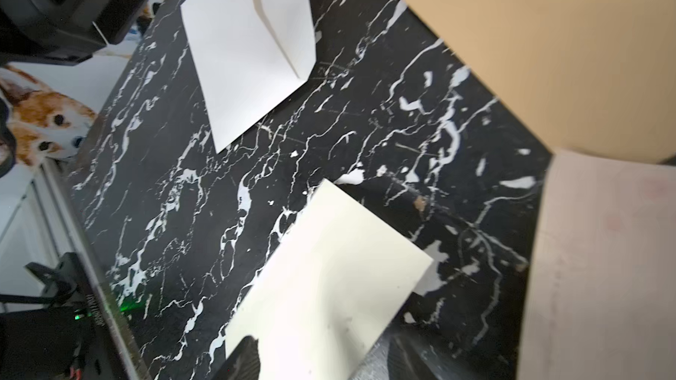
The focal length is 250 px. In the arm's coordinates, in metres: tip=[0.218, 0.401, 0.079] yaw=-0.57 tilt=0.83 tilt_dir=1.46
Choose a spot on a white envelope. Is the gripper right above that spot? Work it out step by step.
White envelope: at (246, 18)
Going straight down, the gripper lands at: (363, 326)
Gap right in the picture ≈ -0.125 m
Gap up in the picture ≈ 0.274 m
Picture right, in the arm's axes = (cos(yaw), sin(yaw)) = (cos(-0.57), sin(-0.57)) = (0.842, -0.540)
Picture up, in the arm's axes = (-sin(yaw), cos(yaw)) = (0.540, 0.842)
Move = gap right × picture right + gap up × picture up = -0.125 × (0.842, -0.540) + 0.274 × (0.540, 0.842) = (0.043, 0.298) m
New position = tip + move = (0.218, 0.401) + (0.043, 0.298) = (0.261, 0.699) m
Length of the move = √(0.043² + 0.298²) = 0.301 m
Lined up (within 0.02 m)? 0.301 ≥ 0.02, so no
